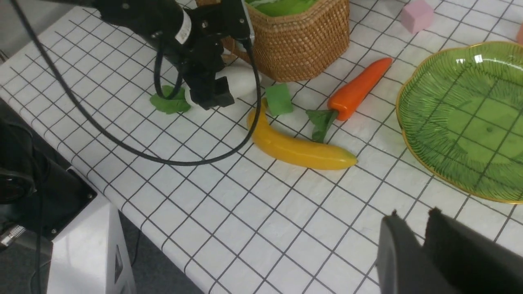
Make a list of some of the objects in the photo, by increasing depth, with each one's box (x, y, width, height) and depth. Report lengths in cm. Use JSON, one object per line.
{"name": "yellow banana", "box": [247, 99, 110, 71], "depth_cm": 52.2}
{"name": "green plate", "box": [396, 42, 127, 161], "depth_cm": 52.9}
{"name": "orange carrot", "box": [328, 58, 64, 63], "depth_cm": 53.7}
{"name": "woven basket", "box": [223, 0, 126, 82], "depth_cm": 54.7}
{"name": "green cube", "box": [266, 83, 27, 33], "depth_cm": 56.5}

